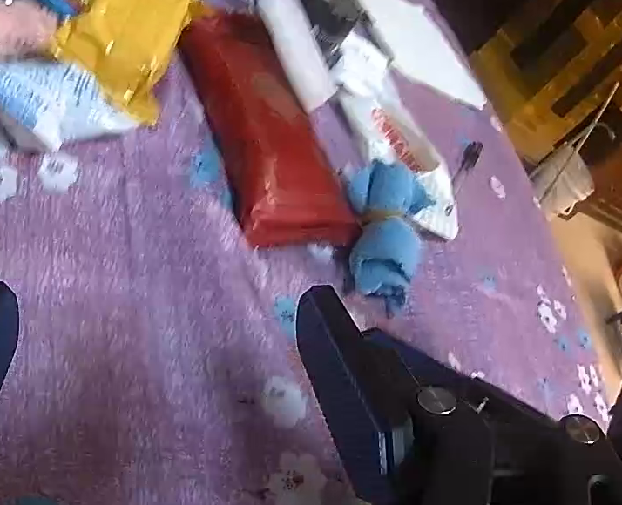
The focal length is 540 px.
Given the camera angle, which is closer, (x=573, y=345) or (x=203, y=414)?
(x=203, y=414)

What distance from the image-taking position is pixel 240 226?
0.26m

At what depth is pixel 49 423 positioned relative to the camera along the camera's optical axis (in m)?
0.16

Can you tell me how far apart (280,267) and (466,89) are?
42.2cm

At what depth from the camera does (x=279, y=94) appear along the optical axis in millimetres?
306

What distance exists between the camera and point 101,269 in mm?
203

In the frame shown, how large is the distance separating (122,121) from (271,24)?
0.12 m

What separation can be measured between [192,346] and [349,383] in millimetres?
132

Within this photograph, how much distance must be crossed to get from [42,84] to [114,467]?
14.9 cm

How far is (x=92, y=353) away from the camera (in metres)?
0.18

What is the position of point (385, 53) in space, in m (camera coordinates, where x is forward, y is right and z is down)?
(0.488, 0.078, -0.184)

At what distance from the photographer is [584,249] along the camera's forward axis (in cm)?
293.8

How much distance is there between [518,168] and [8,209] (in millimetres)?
541

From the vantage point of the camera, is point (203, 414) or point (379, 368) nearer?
point (379, 368)

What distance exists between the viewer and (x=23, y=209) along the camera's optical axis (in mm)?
190

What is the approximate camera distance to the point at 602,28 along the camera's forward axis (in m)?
1.84

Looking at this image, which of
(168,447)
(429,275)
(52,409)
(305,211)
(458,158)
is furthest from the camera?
(458,158)

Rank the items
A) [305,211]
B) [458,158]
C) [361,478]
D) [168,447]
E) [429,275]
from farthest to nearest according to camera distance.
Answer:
[458,158], [429,275], [305,211], [168,447], [361,478]

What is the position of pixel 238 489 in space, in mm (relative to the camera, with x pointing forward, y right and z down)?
(192, -22, 91)

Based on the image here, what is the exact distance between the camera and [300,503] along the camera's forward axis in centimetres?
20.0

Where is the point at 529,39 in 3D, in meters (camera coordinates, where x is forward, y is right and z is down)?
(2.108, 1.013, -0.858)

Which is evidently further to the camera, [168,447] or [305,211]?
[305,211]

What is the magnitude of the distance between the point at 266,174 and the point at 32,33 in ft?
0.43
